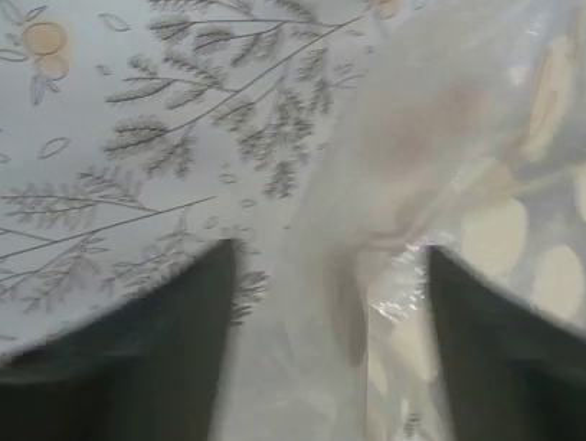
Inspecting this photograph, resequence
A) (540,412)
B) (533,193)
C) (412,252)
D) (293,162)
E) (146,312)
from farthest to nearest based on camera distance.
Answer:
(533,193) > (412,252) > (293,162) > (146,312) > (540,412)

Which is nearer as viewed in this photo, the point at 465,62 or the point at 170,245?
the point at 170,245

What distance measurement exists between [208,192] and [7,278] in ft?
0.271

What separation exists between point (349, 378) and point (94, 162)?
0.601 ft

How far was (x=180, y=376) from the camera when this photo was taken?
0.103m

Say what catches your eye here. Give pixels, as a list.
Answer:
- film (318, 371)

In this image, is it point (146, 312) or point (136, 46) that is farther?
point (136, 46)

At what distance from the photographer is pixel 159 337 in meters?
0.090

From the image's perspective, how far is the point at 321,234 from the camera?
276 mm

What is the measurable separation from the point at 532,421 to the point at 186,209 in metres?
0.190

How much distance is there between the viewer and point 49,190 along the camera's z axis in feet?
0.715

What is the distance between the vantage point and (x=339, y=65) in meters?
0.246

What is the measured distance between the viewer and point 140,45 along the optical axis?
0.691ft

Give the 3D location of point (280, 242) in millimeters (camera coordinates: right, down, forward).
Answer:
(-6, 10, 268)

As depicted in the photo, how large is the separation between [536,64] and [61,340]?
0.932 ft

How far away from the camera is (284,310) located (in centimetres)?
28.3

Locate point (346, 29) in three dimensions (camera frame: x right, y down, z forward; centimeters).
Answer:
(2.3, -8.3, 24.1)

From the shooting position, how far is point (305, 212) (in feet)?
0.877
